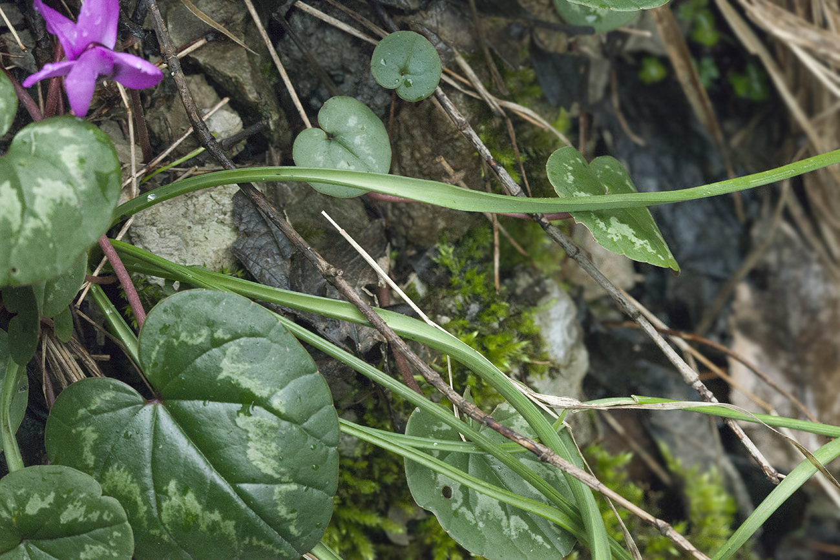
Question: How long is the heart-shaped leaf at column 614, row 220 from one end to the other? (in centimetres)
Answer: 3.2

Question: I need the width of the small round leaf at column 344, row 143. (in centimetres)
Answer: 1.9

Question: How far does the dry brown twig at column 602, row 281 extend at its longest? (in centimetres)
Answer: 10.5

Question: I'm about to grab the dry brown twig at column 602, row 281. How wide is it? (in centimetres)
Answer: 0.2

Question: Give me the width of the plant stem at column 123, row 280, please. (in centimetres)
Answer: 0.2

